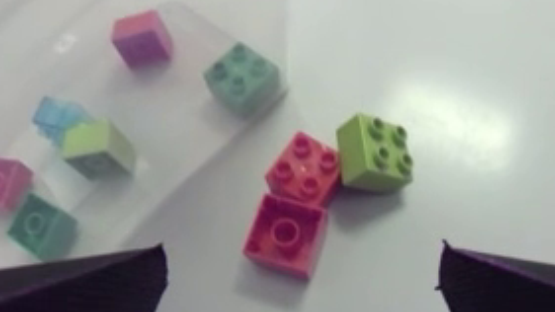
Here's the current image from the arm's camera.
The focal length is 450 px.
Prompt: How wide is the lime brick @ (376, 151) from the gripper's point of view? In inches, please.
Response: roughly 1.4in

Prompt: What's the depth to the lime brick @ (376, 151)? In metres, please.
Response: roughly 0.207m

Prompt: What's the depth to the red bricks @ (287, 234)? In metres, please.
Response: roughly 0.213m

